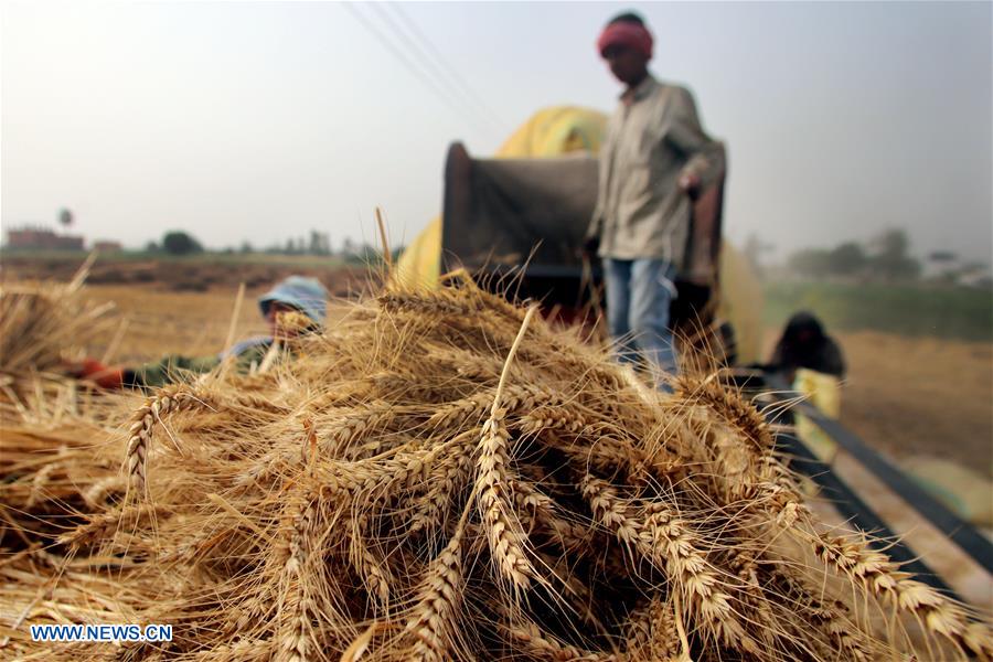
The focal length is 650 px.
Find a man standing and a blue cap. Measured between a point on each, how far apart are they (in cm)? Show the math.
Man standing: pixel (646, 195), depth ≈ 289.7 cm
Blue cap: pixel (298, 297), depth ≈ 221.1 cm
Offset in the image plane ≈ 142.5 cm
Depth offset = 289.7 - 221.1 = 68.6 cm
Distance = √(offset in the image plane² + depth offset²) = √(142.5² + 68.6²) = 158.2 cm
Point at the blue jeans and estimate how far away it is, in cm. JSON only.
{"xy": [641, 311], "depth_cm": 279.1}
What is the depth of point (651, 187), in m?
2.904
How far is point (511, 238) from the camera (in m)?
3.731
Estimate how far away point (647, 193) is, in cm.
290.1
